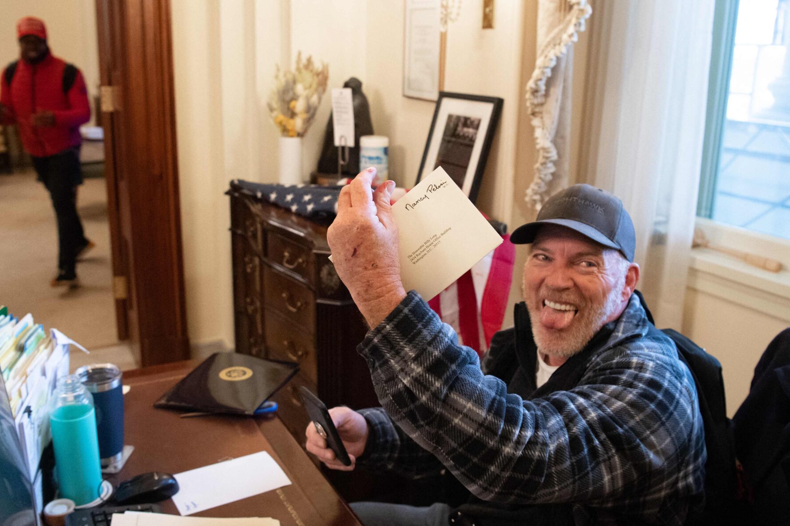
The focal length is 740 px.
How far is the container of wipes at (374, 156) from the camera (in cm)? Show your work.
Endpoints: (375, 135), (374, 182)
Real size ≈ 18.0 cm
Size in pixels = √((375 - 374)² + (182 - 135)²) = 47 px
Distance from the camera = focal length · real size / size in pixels = 740 · 18.0 / 47 = 283.4 cm
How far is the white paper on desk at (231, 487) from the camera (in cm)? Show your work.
Endpoints: (171, 499), (280, 467)
Real size ≈ 19.4 cm
Size in pixels = √((280 - 171)² + (499 - 467)²) = 114 px
Distance from the camera = focal length · real size / size in pixels = 740 · 19.4 / 114 = 125.9 cm
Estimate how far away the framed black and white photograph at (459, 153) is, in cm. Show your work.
Endpoints: (499, 97), (470, 200)
Real size ≈ 35.1 cm
Size in pixels = √((499 - 470)² + (200 - 97)²) = 107 px
Distance from the camera = focal length · real size / size in pixels = 740 · 35.1 / 107 = 242.7 cm
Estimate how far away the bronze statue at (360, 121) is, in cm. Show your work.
Endpoints: (358, 78), (319, 173)
Real size ≈ 40.8 cm
Size in pixels = √((358 - 319)² + (173 - 78)²) = 103 px
Distance from the camera = focal length · real size / size in pixels = 740 · 40.8 / 103 = 293.1 cm
